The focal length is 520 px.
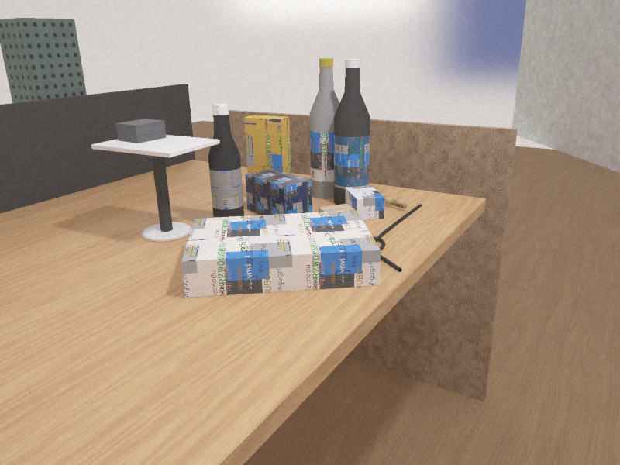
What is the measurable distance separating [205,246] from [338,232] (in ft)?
0.670

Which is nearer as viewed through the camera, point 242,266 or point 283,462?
point 242,266

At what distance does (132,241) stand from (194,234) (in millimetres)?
199

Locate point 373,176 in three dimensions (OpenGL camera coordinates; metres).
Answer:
(0.185, 0.163, -1.518)

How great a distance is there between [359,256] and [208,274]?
0.702ft

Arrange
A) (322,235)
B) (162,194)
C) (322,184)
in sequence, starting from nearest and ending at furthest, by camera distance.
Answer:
1. (322,235)
2. (162,194)
3. (322,184)

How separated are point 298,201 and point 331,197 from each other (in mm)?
171

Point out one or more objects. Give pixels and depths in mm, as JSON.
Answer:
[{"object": "block", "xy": [141, 130], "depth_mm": 925}, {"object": "box", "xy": [277, 193], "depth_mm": 1019}]

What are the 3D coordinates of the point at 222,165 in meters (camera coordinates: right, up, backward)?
(-0.161, 0.123, -0.966)

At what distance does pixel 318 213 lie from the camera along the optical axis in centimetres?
90.8

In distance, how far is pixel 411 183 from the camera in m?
1.463

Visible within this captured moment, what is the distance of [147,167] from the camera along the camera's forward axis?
4.786ft

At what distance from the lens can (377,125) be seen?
146.4cm

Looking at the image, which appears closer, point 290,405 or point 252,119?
point 290,405

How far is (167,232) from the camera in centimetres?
97.9

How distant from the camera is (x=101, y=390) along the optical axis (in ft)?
1.806

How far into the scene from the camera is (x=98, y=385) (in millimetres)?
558

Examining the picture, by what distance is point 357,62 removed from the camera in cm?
104.8
